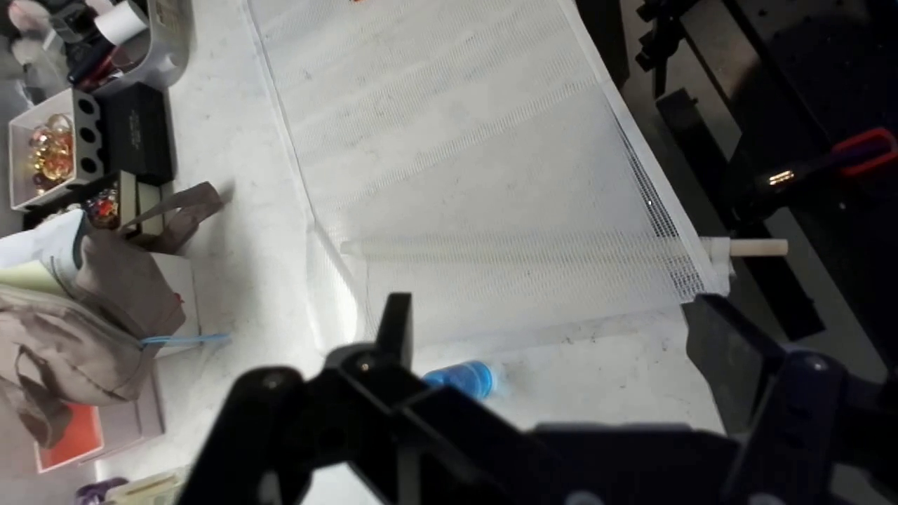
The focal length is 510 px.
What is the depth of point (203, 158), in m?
0.552
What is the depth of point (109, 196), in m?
0.535
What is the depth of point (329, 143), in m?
0.497
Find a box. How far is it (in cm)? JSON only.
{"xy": [73, 104], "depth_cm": 54.3}
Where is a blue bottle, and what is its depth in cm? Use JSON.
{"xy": [466, 376], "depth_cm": 38.2}
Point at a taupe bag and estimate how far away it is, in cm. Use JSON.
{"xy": [76, 358], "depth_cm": 39.5}
